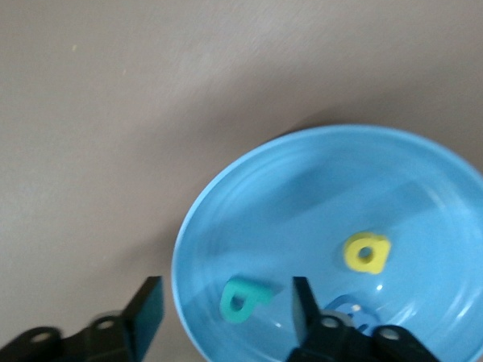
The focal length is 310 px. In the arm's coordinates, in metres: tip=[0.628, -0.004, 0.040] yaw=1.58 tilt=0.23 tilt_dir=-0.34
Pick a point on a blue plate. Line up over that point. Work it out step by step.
Blue plate: at (273, 220)
Going straight down, the gripper lands at: (235, 250)
Gap right in the image ≈ 0.025 m
Gap up in the image ≈ 0.020 m
Image right, in the arm's axes = (cos(yaw), sin(yaw)) = (cos(1.58), sin(1.58)) = (-0.009, 1.000)
Image up, in the arm's axes = (-sin(yaw), cos(yaw)) = (-1.000, -0.009)
Move = gap right · image right + gap up · image up = 0.025 · (-0.009, 1.000) + 0.020 · (-1.000, -0.009) = (-0.020, 0.025) m
Goal = tip + move = (0.628, -0.004) + (-0.020, 0.025) = (0.608, 0.021) m
Distance to move = √((-0.020)² + 0.025²) = 0.032 m
Lined up before moving (within 0.02 m)? 0.032 ≥ 0.02, so no
